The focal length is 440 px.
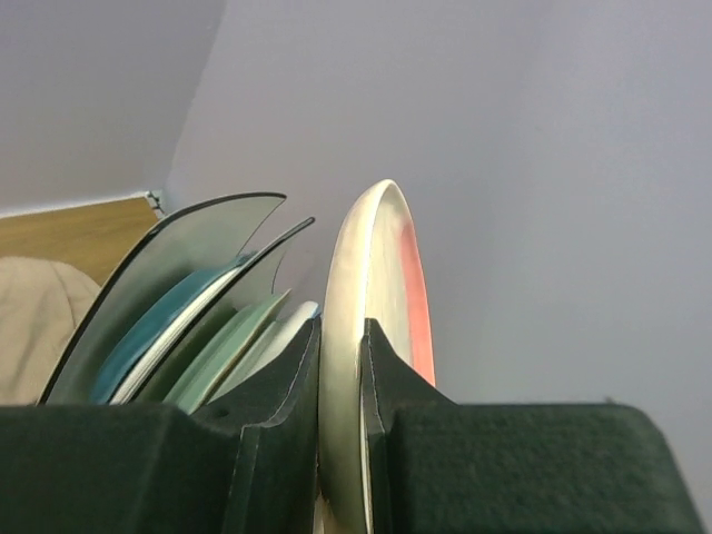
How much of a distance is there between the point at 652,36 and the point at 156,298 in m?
0.425

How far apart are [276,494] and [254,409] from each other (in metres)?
0.015

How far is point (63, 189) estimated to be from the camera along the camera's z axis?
67.8 centimetres

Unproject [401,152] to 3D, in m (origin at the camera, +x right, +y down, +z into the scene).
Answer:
(0.049, -0.135, 0.508)

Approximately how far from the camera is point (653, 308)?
0.402 meters

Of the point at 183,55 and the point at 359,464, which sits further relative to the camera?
the point at 183,55

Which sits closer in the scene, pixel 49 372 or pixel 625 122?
pixel 625 122

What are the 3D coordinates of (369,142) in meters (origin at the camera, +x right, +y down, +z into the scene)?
(0.013, -0.153, 0.529)

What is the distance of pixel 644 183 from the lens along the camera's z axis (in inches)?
14.82

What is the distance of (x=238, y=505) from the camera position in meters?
0.055

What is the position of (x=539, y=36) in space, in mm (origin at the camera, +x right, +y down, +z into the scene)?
(162, -210, 388)

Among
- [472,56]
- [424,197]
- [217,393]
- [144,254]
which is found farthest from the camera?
[424,197]

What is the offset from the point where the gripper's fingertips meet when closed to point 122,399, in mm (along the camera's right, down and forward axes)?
(-132, 57, 105)

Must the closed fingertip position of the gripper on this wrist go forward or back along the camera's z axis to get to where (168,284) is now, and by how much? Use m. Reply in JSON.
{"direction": "forward", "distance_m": 0.144}

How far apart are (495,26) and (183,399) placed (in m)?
0.414

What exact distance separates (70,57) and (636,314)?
0.692 meters

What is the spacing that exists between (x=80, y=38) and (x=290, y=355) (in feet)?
1.941

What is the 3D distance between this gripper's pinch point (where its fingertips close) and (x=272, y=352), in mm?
156

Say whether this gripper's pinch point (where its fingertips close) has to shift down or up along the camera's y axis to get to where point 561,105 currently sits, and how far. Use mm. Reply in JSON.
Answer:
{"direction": "up", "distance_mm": 170}

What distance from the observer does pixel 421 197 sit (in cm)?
51.2

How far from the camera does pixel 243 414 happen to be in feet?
0.233

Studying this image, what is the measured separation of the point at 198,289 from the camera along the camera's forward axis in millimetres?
284

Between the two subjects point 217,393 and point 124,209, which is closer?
point 217,393

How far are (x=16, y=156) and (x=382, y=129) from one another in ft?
1.629

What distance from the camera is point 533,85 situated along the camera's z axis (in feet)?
1.324

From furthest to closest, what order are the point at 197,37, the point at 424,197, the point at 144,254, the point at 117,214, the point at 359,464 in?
the point at 117,214
the point at 197,37
the point at 424,197
the point at 144,254
the point at 359,464

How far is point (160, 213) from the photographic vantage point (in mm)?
804
